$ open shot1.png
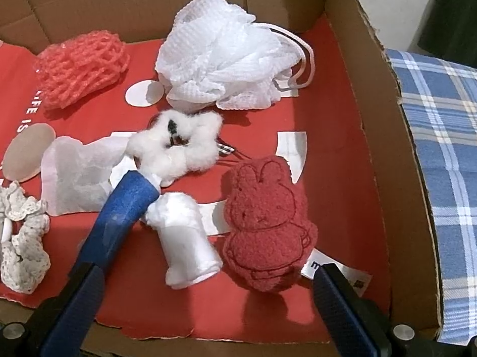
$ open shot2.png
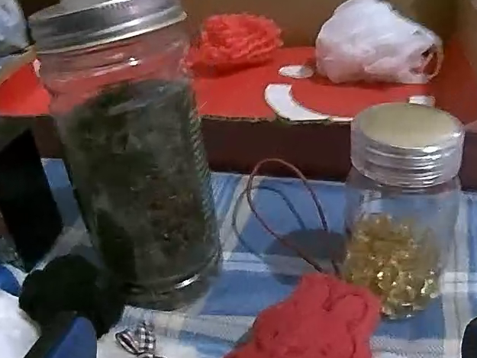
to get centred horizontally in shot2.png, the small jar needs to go left.
